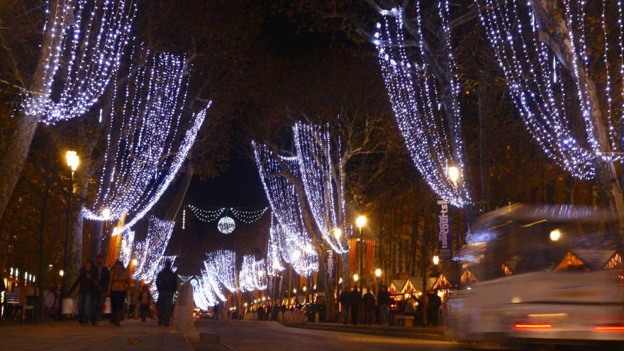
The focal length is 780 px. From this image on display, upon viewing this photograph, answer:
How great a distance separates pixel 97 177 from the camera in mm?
42312

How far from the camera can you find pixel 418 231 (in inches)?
2232

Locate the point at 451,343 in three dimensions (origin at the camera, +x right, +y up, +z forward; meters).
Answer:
(3.33, -4.03, 18.70)

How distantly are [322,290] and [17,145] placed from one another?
50.3 meters

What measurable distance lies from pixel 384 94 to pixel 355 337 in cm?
2073

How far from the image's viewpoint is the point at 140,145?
1513 inches

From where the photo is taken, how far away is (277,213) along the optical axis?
54.3 meters

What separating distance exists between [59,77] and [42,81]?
8.79 m

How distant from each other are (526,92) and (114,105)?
57.0 ft

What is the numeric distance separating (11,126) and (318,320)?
2204cm

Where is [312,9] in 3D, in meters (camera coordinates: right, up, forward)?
(0.03, 5.93, 27.92)

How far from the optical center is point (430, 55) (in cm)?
2675

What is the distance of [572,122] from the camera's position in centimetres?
2931

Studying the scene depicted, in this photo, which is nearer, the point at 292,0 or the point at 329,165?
the point at 292,0

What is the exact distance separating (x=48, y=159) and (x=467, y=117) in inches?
848

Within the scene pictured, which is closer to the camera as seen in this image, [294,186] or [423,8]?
[423,8]

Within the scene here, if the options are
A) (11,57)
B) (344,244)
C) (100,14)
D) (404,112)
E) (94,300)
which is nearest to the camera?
(94,300)

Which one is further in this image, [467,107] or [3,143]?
[467,107]

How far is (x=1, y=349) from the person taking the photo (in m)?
9.70

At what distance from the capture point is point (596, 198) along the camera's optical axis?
3356 cm

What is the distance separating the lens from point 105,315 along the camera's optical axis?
105 feet

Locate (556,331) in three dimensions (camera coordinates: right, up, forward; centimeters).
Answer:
(342, -218, 1096)

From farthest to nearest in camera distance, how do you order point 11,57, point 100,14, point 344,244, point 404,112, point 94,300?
point 344,244 → point 404,112 → point 100,14 → point 11,57 → point 94,300
